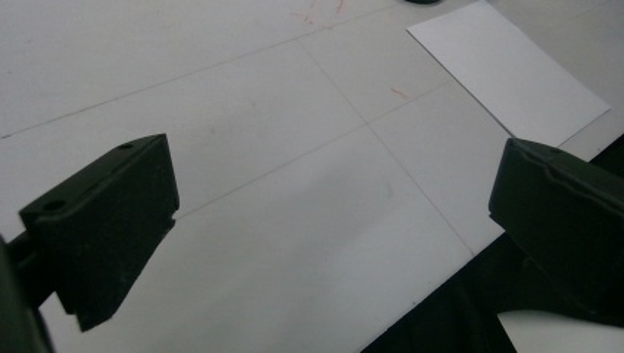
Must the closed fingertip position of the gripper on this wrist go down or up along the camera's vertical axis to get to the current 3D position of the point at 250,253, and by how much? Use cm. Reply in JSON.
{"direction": "down", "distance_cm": 4.5}

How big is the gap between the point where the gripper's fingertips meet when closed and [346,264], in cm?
8.5

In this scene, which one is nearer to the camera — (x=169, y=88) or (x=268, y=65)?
(x=169, y=88)

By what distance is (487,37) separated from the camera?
0.929ft

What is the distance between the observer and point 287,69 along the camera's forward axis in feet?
0.759

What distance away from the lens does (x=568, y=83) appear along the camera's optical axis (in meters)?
0.271

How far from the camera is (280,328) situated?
0.154 meters

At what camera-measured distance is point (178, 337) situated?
0.479 ft

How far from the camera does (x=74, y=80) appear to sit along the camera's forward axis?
7.87 inches

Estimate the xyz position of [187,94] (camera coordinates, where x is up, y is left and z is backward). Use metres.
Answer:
(0.054, 0.081, -0.208)

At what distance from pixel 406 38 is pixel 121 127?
22.5cm

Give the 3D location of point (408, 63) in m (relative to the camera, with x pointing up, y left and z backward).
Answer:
(0.090, -0.077, -0.254)

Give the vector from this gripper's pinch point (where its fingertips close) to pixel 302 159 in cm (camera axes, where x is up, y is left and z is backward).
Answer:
(0.6, 1.1, -9.2)

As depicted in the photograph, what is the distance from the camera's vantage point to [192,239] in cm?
16.7

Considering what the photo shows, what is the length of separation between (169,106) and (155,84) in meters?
0.021

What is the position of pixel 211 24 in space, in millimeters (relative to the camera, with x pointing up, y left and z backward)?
(116, 77, -241)

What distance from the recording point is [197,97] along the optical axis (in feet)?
0.683

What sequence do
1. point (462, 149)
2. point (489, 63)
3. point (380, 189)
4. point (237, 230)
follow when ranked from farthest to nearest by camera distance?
point (489, 63) > point (462, 149) > point (380, 189) > point (237, 230)

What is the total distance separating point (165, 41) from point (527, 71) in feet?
0.957

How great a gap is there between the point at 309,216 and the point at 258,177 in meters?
0.038

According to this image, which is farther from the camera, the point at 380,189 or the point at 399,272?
the point at 380,189

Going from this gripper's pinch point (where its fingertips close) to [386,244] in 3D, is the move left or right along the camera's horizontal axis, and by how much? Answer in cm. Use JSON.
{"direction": "right", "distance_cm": 3.8}

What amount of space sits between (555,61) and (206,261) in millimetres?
330

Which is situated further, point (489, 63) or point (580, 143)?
point (489, 63)

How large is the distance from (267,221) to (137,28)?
0.566ft

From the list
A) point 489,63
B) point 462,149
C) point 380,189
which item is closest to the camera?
point 380,189

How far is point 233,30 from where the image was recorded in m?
0.242
